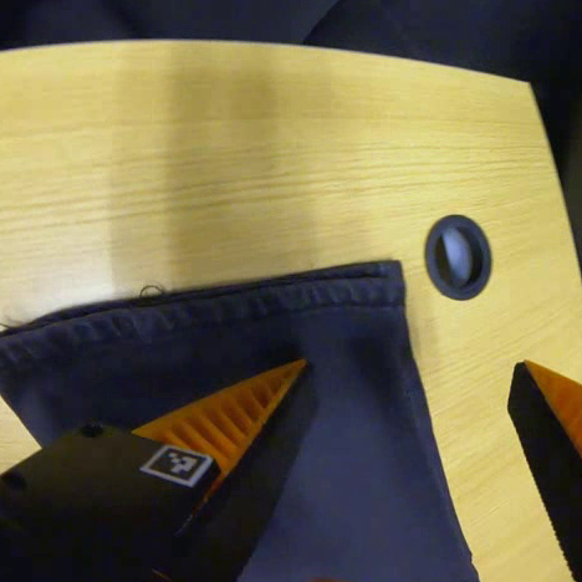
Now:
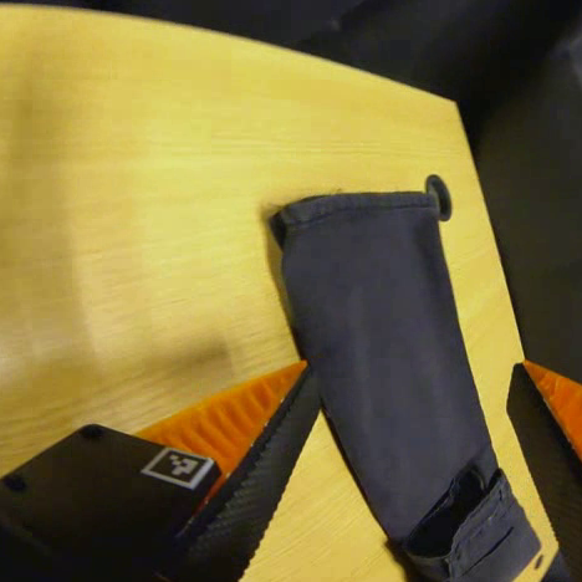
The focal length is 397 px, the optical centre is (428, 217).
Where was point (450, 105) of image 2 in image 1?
[520, 87]
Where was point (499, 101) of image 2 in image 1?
out of view
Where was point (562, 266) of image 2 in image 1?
out of view
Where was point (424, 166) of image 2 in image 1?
[457, 198]
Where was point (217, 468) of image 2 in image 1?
on the gripper
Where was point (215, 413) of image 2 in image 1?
on the gripper
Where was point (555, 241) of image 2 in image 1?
out of view
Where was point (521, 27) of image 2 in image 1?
out of view
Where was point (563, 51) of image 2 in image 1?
out of view
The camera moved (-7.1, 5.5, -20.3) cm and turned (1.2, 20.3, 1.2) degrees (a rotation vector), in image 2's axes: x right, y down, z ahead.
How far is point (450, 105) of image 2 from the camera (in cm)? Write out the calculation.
Match in image 1: (520, 87)
Lens distortion: too large to triangulate
Depth ≈ 57.7 cm
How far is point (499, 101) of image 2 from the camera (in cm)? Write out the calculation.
Match in image 1: out of view, so can't triangulate
Depth ≈ 54.6 cm
